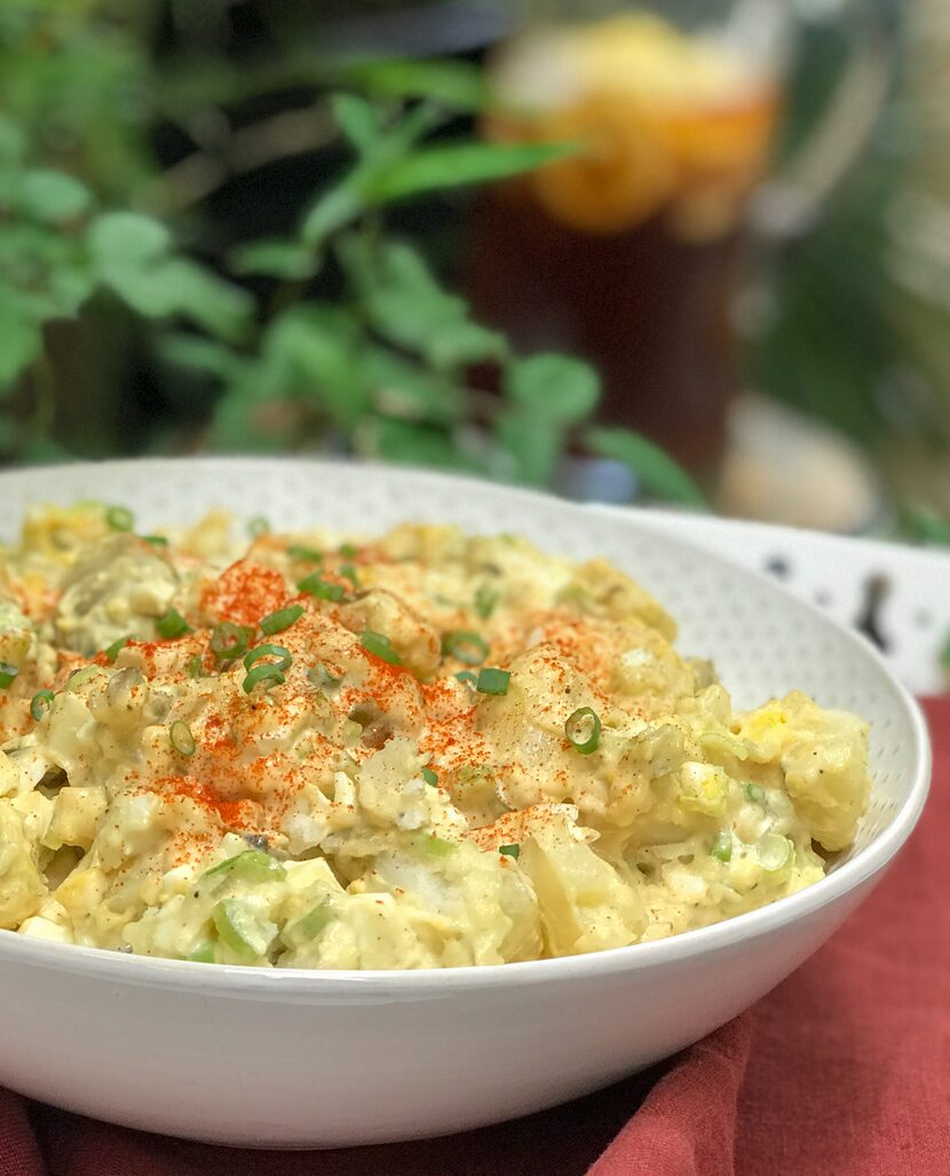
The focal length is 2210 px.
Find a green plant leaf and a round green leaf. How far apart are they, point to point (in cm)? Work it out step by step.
Green plant leaf: pixel (460, 167), depth ~ 73.7 cm
Round green leaf: pixel (554, 387), depth ~ 74.8 cm
Offset across the image ~ 7.9 cm
Depth offset = 74.8 - 73.7 = 1.1 cm
Total distance = sqrt(offset across the image**2 + depth offset**2) = sqrt(7.9**2 + 1.1**2) = 8.0 cm
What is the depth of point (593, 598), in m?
0.596
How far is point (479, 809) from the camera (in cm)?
51.5
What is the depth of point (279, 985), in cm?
45.6
